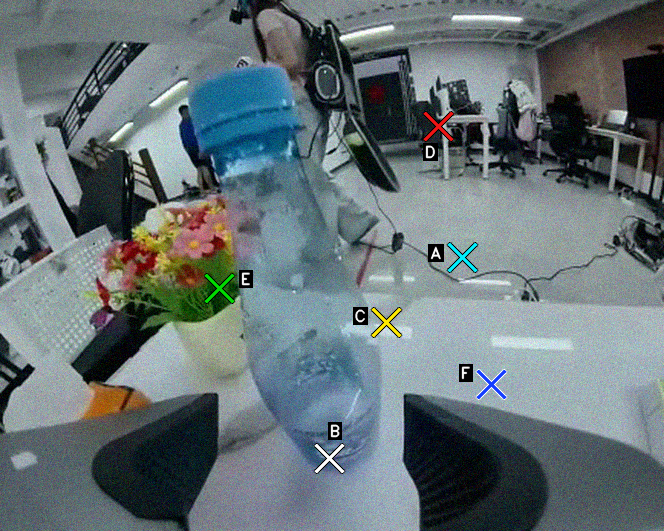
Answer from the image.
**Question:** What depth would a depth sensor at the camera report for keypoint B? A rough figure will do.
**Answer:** 12cm from the camera.

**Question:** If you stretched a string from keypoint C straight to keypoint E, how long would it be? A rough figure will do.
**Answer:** 20cm

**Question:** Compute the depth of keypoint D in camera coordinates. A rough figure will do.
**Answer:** The camera is 253cm from keypoint D.

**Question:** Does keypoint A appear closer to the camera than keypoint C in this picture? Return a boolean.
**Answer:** False

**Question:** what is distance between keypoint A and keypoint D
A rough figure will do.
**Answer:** 222cm

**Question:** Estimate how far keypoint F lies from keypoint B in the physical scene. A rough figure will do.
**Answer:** It comes to 17cm.

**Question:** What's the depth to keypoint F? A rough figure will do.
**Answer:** Maybe 18cm.

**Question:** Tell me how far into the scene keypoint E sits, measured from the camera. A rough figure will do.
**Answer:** About 22cm from the camera.

